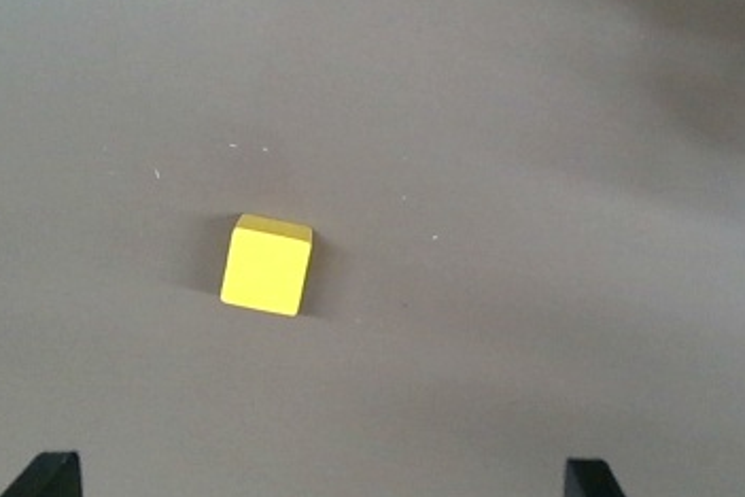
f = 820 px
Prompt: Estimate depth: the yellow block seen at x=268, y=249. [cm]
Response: Around 51.5 cm.

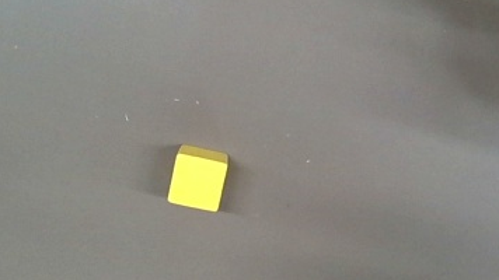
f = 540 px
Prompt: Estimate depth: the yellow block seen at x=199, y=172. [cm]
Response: Around 52.0 cm.

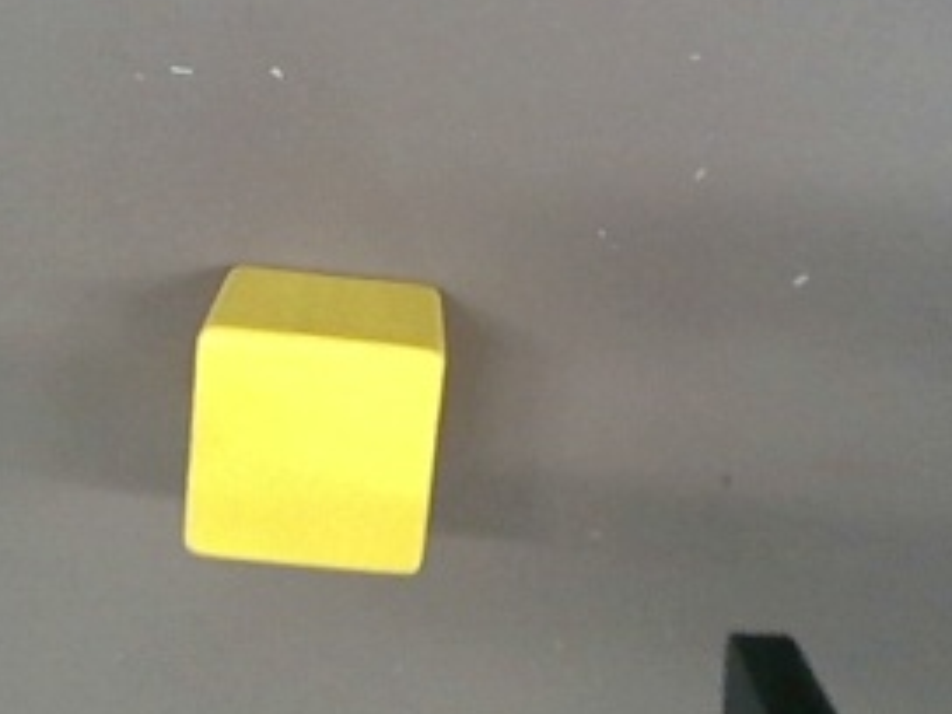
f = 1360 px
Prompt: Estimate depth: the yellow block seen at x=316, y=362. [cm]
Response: Around 27.4 cm.

